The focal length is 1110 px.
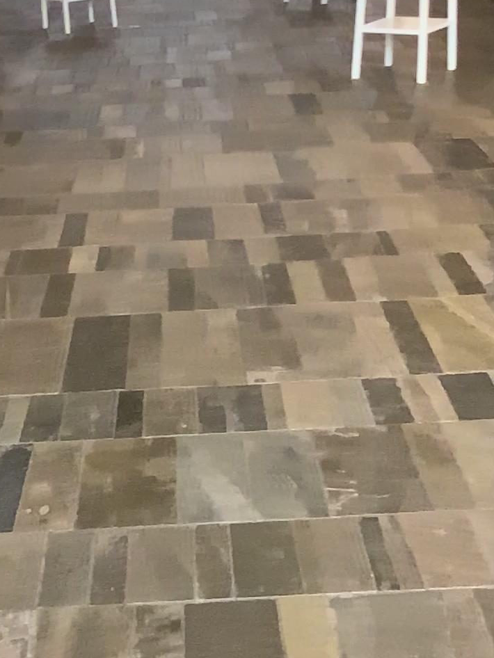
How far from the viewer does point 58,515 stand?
2641 millimetres

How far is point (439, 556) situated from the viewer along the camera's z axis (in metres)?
2.45

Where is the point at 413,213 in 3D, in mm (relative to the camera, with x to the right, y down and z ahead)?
(693, -481, 4723)

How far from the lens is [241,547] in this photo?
2.51 meters

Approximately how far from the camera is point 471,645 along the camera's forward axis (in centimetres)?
217

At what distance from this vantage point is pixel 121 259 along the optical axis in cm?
432

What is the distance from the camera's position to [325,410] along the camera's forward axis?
3.13m

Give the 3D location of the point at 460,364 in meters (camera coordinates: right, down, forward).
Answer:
(0.64, 0.11, 3.38)

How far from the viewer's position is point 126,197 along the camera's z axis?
504 cm

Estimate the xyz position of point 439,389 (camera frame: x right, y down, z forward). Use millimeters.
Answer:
(555, 178, 3219)

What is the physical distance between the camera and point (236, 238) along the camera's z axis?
4.49m

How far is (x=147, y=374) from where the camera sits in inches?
133
